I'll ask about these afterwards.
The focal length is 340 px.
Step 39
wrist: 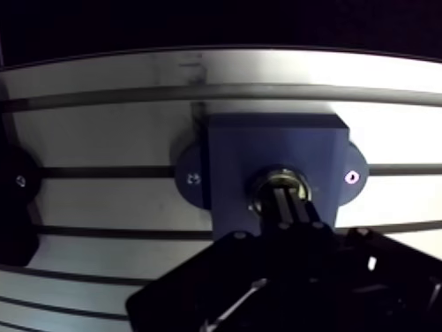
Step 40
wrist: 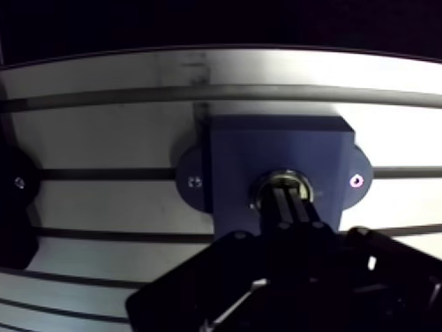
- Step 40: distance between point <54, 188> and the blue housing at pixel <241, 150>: 13.6 cm
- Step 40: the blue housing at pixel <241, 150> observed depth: 17.0 cm
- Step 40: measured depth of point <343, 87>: 18.4 cm
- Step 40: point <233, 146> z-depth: 16.9 cm
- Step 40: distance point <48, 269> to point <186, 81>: 19.8 cm
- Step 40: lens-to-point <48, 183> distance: 21.3 cm
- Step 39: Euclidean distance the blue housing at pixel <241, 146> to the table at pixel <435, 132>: 13.4 cm
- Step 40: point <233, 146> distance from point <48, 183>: 13.5 cm
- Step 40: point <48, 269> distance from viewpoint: 25.1 cm
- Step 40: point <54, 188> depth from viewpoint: 21.5 cm
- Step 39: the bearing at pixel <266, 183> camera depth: 17.6 cm
